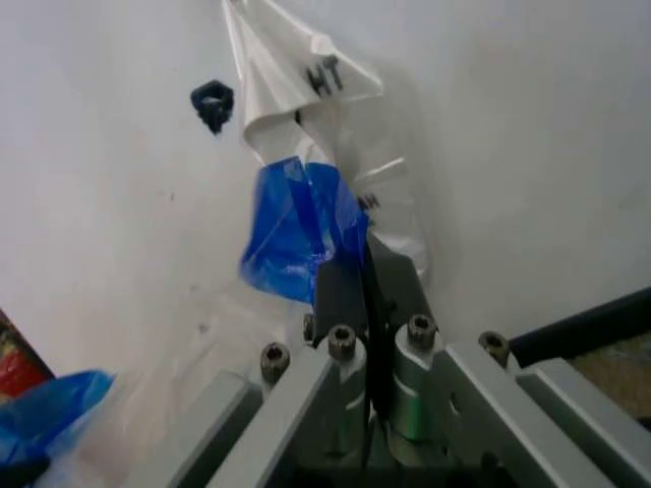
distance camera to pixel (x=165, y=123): 0.544 metres
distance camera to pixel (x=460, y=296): 0.597 metres
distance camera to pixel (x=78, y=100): 0.552 metres
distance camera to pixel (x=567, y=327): 0.589 metres
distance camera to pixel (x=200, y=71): 0.502 metres
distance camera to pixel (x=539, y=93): 0.448 metres
